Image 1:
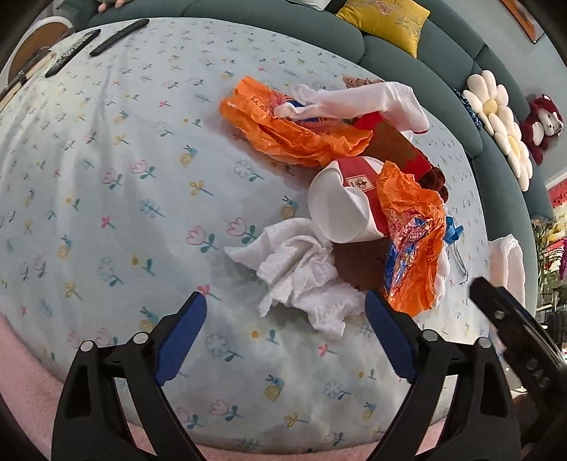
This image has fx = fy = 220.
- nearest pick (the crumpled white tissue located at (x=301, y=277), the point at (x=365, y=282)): crumpled white tissue located at (x=301, y=277)
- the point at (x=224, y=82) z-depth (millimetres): 212
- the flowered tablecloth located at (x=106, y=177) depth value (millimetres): 139
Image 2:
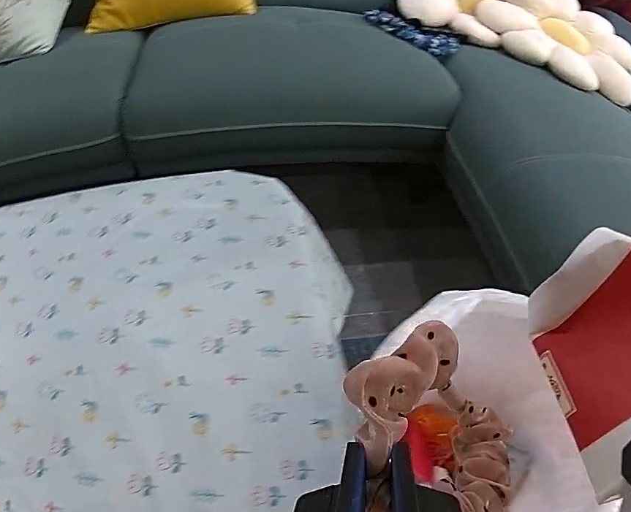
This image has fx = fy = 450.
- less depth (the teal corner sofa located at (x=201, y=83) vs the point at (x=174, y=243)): point at (x=174, y=243)
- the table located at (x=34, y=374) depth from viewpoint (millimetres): 345
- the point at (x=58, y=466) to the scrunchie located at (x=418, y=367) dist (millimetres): 320
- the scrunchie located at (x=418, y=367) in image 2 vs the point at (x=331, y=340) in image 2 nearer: scrunchie located at (x=418, y=367) in image 2
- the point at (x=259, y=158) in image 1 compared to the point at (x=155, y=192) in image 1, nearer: point at (x=155, y=192) in image 1
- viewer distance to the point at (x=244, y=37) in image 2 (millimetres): 938
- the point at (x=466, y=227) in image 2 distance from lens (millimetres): 1227
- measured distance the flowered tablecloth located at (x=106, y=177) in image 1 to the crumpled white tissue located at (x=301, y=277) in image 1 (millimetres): 183
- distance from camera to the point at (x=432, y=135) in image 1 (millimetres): 323
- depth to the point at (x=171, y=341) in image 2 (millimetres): 384
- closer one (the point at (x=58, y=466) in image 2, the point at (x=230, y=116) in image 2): point at (x=58, y=466) in image 2
